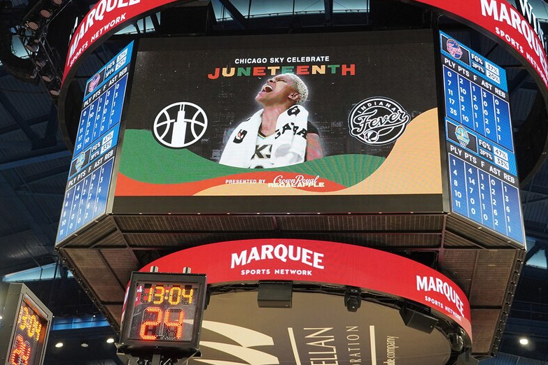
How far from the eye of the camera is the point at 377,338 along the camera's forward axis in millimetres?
11483

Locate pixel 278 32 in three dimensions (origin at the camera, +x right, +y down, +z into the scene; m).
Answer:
(0.08, -2.39, 13.09)

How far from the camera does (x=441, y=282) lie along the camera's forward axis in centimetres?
1061

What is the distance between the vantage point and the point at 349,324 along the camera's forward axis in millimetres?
11193

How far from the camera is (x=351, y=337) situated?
11.5m

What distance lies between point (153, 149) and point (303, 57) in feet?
8.05

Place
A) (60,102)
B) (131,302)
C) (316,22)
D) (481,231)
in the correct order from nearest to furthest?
(131,302)
(481,231)
(60,102)
(316,22)

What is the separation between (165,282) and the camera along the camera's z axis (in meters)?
7.12

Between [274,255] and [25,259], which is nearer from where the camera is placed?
[274,255]

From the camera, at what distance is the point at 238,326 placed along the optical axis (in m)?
11.4

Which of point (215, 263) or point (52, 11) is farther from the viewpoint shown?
point (52, 11)

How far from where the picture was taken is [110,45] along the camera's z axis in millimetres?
18290

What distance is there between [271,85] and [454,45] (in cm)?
264

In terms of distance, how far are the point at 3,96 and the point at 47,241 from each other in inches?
285

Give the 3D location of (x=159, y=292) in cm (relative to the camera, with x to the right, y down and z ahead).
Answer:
(-99, 95, 710)

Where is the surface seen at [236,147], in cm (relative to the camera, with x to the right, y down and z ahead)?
(-48, -46, 1069)

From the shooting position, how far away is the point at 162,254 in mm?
11179

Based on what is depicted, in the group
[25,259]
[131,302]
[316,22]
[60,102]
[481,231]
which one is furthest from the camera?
[25,259]

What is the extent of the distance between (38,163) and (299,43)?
12.8m

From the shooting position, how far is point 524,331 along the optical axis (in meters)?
23.7

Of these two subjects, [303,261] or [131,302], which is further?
[303,261]

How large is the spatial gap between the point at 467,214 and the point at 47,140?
436 inches

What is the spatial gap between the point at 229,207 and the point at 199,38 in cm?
293
